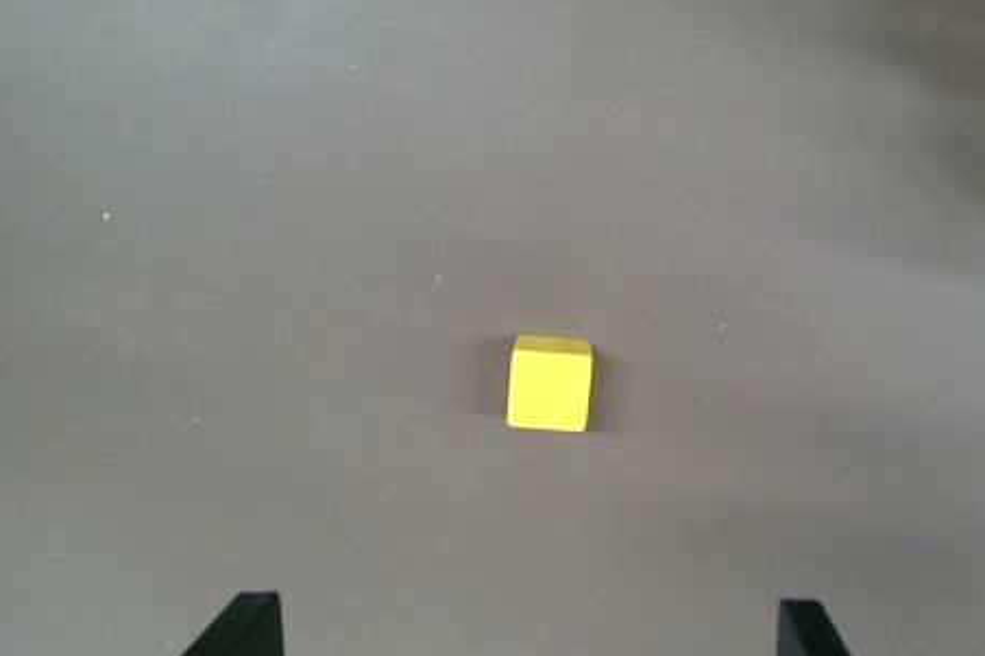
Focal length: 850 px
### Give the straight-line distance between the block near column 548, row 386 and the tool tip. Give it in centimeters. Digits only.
35.8

